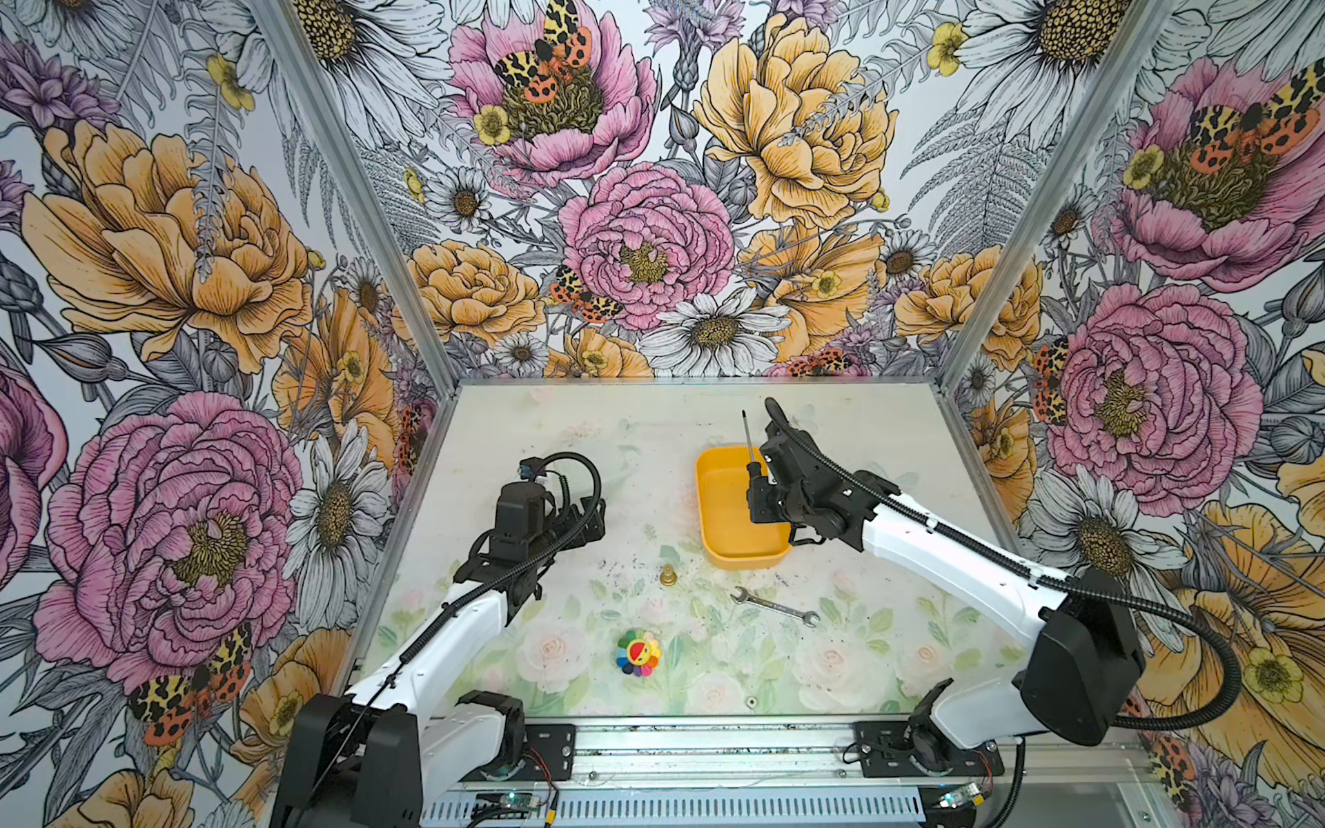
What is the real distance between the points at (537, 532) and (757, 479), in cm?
31.0
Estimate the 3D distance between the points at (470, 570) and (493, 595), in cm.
5.9
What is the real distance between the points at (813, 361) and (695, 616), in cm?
67.0
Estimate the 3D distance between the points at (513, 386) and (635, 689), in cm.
74.4
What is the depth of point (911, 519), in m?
0.541
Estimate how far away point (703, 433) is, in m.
1.141
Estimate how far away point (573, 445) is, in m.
1.119
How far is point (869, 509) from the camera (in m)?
0.566
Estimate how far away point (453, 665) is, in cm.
51.0
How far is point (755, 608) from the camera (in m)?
0.895
